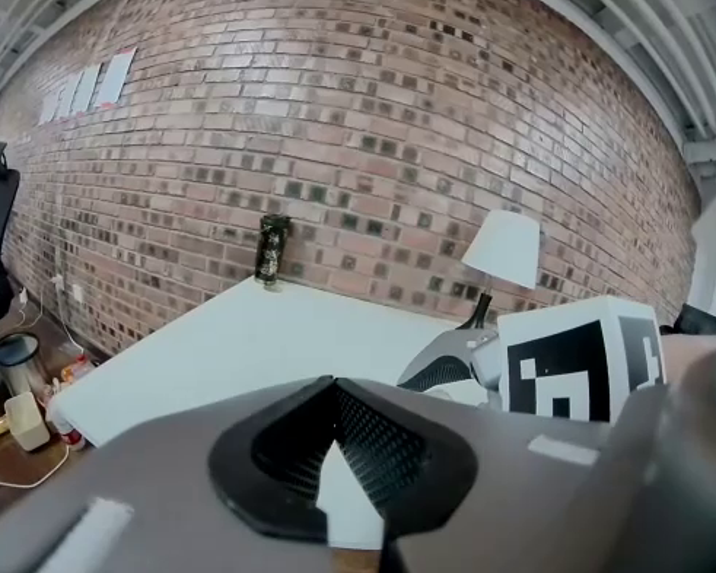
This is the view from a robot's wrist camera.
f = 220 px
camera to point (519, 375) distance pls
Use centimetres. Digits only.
9.9
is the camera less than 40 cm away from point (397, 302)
no
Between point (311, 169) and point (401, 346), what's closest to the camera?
point (401, 346)
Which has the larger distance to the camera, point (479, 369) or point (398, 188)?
point (398, 188)
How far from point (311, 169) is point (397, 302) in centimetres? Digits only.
50.7
